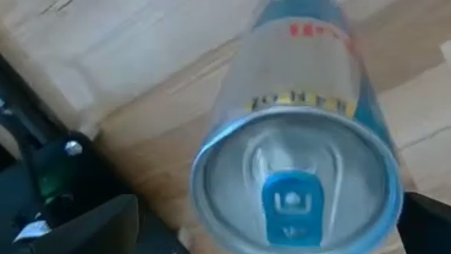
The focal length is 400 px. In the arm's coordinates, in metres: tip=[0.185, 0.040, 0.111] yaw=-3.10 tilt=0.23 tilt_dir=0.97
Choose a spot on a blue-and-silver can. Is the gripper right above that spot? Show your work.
Blue-and-silver can: pixel (301, 141)
Where the gripper would land: (271, 213)
Offset right in the image ≈ 0.005 m
Offset up in the image ≈ 0.026 m
Image right, in the arm's axes = (cos(yaw), sin(yaw)) = (cos(-3.10), sin(-3.10)) = (-0.999, -0.042)
Image up, in the arm's axes = (-sin(yaw), cos(yaw)) = (0.042, -0.999)
Move = offset right * image right + offset up * image up = 0.005 * (-0.999, -0.042) + 0.026 * (0.042, -0.999) = (-0.004, -0.026) m
New position = tip + move = (0.185, 0.040) + (-0.004, -0.026) = (0.181, 0.014) m
Distance to move = sqrt((-0.004)^2 + (-0.026)^2) = 0.026 m
Lined up (within 0.02 m)? 0.026 >= 0.02, so no
